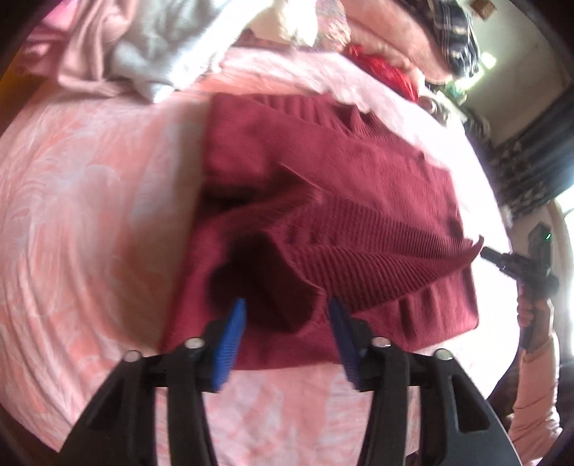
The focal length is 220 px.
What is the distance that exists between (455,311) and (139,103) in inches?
23.22

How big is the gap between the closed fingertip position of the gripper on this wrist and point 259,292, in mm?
62

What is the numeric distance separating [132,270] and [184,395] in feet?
0.55

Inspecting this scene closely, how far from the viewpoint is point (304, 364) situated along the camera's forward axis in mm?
177

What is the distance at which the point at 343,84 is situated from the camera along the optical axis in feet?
1.36

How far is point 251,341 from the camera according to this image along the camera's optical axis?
17.1cm

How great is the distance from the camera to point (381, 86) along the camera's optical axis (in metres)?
0.50

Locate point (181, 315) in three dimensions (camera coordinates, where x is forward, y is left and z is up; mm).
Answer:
(157, 84, -58)

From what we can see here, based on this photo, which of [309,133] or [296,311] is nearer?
[296,311]

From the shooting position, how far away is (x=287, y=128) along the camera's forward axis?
10.33 inches

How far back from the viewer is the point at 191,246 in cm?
19.4

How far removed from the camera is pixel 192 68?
226 millimetres

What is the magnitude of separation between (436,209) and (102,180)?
1.629 feet

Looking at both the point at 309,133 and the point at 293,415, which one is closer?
the point at 293,415

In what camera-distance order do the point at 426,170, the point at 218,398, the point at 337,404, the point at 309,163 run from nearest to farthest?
the point at 218,398, the point at 337,404, the point at 309,163, the point at 426,170

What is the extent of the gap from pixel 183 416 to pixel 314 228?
19.9 centimetres

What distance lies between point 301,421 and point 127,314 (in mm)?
204

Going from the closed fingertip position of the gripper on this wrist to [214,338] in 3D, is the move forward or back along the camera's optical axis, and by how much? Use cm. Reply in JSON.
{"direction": "back", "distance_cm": 5.1}

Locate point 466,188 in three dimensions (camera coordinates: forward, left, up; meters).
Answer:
(0.467, -0.520, 0.159)

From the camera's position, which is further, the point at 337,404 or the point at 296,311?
the point at 337,404

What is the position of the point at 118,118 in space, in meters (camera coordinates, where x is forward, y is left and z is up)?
(0.211, 0.244, 0.182)

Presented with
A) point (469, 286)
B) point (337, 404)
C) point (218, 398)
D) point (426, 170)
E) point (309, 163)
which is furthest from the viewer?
point (426, 170)

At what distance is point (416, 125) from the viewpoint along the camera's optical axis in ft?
1.55

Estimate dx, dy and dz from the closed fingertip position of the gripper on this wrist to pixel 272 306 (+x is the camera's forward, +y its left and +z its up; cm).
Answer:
(5.4, 1.2, -1.9)

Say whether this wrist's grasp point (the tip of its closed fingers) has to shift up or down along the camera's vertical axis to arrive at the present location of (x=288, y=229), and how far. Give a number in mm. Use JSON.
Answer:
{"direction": "up", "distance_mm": 48}

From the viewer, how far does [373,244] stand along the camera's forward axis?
0.24m

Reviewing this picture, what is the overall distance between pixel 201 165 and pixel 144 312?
0.555ft
